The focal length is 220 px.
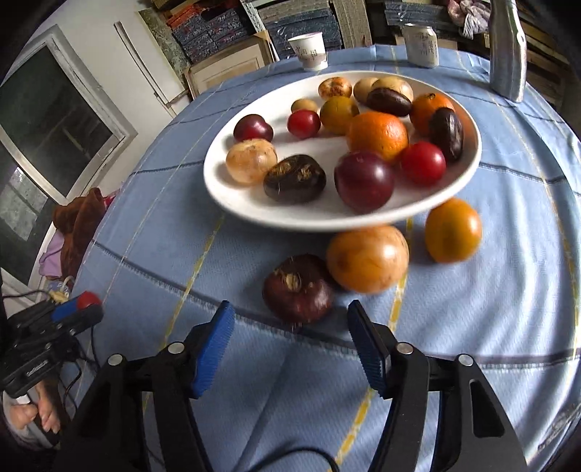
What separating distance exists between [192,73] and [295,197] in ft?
5.163

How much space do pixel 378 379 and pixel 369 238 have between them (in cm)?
6.3

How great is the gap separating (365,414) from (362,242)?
0.306 feet

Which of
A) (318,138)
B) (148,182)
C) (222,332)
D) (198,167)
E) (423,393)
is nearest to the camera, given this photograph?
(423,393)

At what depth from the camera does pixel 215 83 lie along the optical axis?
3.510 ft

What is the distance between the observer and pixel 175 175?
11.31 inches

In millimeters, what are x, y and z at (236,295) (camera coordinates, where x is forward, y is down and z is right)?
(155, 34, -40)

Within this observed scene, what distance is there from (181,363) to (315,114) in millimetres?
215

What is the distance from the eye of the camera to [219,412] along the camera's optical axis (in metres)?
0.114

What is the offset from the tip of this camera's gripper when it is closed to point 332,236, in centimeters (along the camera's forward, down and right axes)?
(2.3, -4.4, 2.7)

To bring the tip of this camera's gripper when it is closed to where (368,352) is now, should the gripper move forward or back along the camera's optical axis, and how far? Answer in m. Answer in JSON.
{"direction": "back", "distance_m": 0.048}

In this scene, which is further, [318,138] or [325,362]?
[318,138]

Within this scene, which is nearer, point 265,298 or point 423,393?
point 423,393

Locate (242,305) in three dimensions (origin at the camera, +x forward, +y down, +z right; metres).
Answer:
(0.149, 0.040, -0.035)

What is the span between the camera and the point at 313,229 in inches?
4.44

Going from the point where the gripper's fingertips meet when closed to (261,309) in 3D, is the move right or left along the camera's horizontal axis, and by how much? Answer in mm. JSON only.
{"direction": "left", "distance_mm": 21}

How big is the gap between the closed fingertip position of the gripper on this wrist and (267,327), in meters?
0.023

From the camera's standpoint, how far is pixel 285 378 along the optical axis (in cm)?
11.6

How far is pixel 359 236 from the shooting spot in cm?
10.4

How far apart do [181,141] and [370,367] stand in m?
0.444

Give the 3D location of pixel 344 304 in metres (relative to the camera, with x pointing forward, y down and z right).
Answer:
(0.127, 0.034, 0.031)

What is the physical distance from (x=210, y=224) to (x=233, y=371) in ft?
0.439

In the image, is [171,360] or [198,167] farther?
[198,167]

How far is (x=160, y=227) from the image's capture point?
0.234 m

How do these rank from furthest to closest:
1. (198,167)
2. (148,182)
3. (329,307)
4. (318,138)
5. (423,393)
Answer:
(148,182) > (198,167) > (318,138) > (329,307) > (423,393)

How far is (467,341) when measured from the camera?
0.292 ft

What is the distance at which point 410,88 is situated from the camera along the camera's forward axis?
0.155 meters
